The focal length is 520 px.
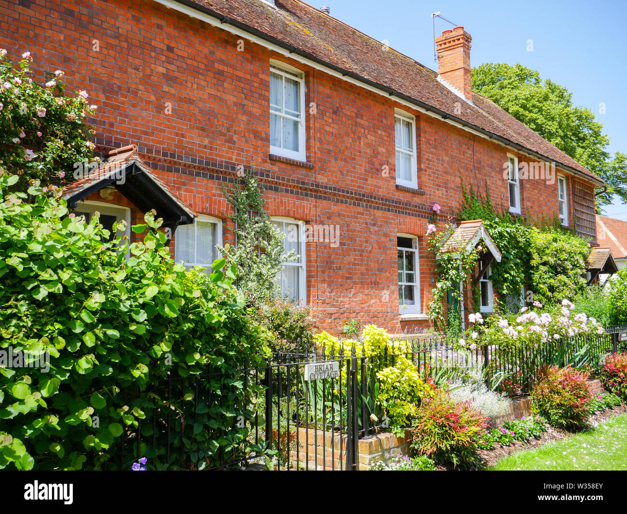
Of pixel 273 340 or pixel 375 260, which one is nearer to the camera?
pixel 273 340

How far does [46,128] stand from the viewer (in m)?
6.48

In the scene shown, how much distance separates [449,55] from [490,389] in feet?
45.7

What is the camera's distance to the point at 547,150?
20.7 meters

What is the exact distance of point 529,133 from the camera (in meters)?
21.8

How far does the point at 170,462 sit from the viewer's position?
3.87m

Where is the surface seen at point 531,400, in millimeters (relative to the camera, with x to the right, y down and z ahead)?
(3622, 2385, 8625)

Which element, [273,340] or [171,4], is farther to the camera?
[171,4]

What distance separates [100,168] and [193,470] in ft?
14.6

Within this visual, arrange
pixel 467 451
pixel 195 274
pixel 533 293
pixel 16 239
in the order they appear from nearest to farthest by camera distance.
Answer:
pixel 16 239
pixel 195 274
pixel 467 451
pixel 533 293

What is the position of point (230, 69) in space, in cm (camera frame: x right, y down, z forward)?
(-150, -338, 940)

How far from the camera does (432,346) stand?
7934mm

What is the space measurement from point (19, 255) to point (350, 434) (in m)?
3.82

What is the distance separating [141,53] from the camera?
8148 millimetres

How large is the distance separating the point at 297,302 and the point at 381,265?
2722 millimetres

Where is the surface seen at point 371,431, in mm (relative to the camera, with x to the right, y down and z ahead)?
(677, 2045, 6105)

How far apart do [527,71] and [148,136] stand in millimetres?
30994

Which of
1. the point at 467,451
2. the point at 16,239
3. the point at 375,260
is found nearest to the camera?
the point at 16,239

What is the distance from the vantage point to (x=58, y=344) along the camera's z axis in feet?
9.49

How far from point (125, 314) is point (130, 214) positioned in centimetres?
486

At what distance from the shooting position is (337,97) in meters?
11.5

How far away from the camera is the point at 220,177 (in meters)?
9.02

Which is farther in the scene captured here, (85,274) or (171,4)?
(171,4)
